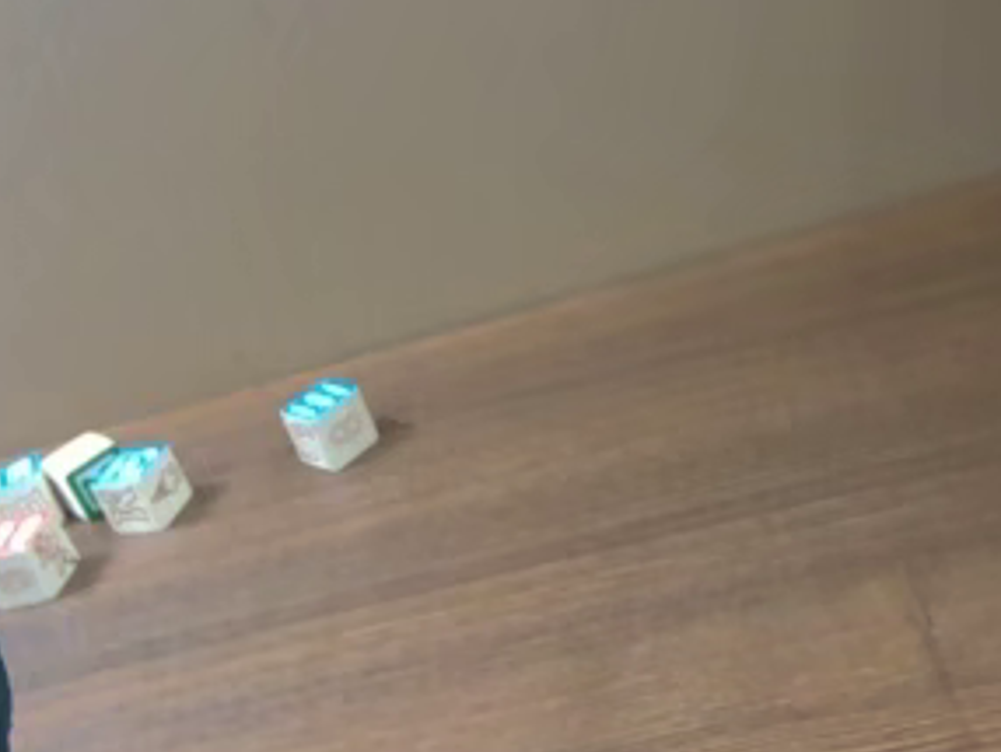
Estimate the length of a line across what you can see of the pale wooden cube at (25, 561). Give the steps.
Real size: about 3.8 cm
Edges: (7, 525), (45, 600)
Size in pixels = sqrt((45 - 7)^2 + (600 - 525)^2) = 84 px
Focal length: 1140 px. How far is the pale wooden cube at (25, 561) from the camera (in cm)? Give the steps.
Distance = focal length * real size / size in pixels = 1140 * 3.8 / 84 = 51.6 cm
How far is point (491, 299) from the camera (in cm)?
63.7
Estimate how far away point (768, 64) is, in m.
0.582
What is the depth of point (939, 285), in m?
0.524
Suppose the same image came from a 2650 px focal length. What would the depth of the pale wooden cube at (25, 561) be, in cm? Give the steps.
Distance = focal length * real size / size in pixels = 2650 * 3.8 / 84 = 119.9 cm
